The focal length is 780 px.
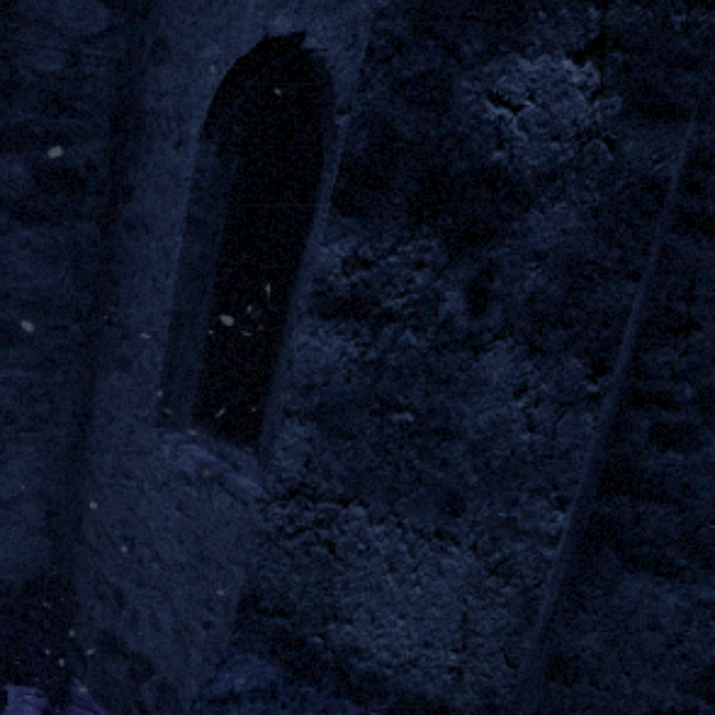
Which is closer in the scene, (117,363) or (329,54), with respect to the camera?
(329,54)

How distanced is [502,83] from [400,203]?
0.94 ft

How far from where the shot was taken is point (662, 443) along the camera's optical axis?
8.04 feet

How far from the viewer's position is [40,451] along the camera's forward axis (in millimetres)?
4451

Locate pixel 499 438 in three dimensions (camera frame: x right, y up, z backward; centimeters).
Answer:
(26, -16, -148)

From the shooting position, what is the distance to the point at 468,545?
4.94 ft

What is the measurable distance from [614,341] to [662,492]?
4.13 ft

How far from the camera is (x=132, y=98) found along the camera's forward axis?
4327mm

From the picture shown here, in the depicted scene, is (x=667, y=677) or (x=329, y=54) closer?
(x=667, y=677)

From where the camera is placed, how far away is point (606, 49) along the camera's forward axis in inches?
55.8

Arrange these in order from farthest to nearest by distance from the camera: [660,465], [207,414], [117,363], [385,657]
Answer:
[117,363], [207,414], [660,465], [385,657]

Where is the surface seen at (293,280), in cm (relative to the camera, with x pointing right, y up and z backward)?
(-29, 33, -343)

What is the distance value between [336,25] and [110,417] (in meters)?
2.46

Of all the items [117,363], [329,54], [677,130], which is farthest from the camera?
[117,363]

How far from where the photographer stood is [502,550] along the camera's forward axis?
4.86 ft

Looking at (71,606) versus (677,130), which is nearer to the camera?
(677,130)

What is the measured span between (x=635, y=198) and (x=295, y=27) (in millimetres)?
2312

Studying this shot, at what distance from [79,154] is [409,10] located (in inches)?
124

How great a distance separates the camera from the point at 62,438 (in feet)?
14.7

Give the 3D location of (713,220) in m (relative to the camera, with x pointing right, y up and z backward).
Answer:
(1.04, 0.40, -2.36)

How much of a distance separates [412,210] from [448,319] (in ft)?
0.76

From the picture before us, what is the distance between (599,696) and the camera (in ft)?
8.44

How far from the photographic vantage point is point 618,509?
2.48 metres
